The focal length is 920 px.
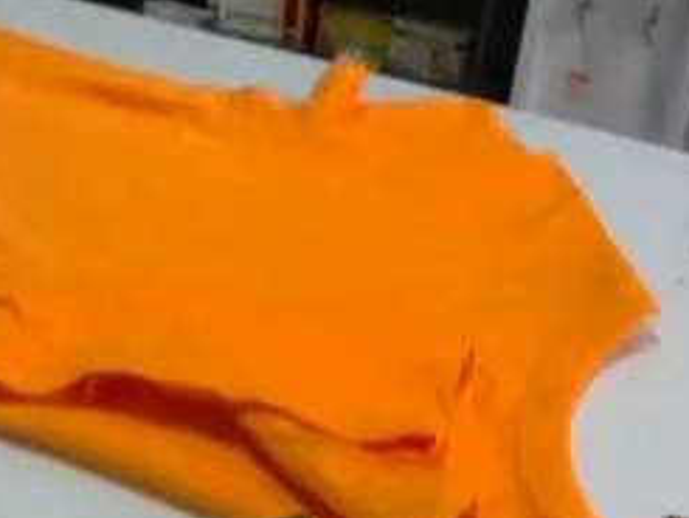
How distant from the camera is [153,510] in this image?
0.861ft

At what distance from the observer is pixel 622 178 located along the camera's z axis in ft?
1.75

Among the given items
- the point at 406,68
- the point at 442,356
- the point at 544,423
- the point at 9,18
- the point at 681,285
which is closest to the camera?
the point at 544,423

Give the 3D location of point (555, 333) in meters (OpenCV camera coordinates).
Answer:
(0.086, 0.030, 0.366)

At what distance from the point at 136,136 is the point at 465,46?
1440mm

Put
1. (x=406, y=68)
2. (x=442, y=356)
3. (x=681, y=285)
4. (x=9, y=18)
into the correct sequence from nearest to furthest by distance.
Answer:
(x=442, y=356) < (x=681, y=285) < (x=9, y=18) < (x=406, y=68)

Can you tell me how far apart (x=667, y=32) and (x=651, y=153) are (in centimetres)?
97.9

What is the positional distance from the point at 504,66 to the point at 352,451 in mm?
1659

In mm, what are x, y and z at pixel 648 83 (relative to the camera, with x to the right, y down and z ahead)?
(508, -292, 1506)

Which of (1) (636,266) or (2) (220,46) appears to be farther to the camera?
(2) (220,46)

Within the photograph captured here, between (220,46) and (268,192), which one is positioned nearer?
(268,192)

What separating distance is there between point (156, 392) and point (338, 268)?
115mm

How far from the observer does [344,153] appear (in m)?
0.51

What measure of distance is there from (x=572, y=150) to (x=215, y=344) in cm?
31.6

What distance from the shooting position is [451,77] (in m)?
1.85

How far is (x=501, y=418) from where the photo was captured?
0.31 metres

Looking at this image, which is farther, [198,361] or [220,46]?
[220,46]

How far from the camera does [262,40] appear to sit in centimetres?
196.1

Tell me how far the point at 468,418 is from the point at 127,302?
0.14 metres

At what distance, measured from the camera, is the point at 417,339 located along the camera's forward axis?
35.1 centimetres

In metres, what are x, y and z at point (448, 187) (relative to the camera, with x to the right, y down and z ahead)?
(0.057, -0.038, 0.491)

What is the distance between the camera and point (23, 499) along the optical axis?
261 millimetres

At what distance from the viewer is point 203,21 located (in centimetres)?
193.7
